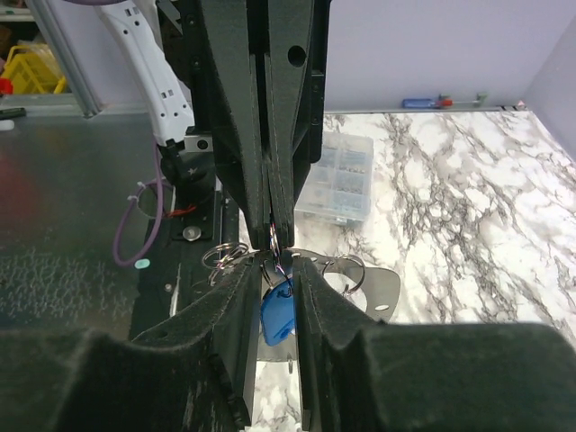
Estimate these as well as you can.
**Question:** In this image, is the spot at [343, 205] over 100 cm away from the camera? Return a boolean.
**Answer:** False

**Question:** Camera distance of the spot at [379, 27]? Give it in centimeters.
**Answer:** 72.2

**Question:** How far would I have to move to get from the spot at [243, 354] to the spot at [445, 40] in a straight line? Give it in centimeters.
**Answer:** 85.5

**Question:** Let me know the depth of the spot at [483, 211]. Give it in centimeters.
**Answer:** 65.4

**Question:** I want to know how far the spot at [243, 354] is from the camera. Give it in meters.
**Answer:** 0.104

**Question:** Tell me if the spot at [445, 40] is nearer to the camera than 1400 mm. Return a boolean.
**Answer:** True

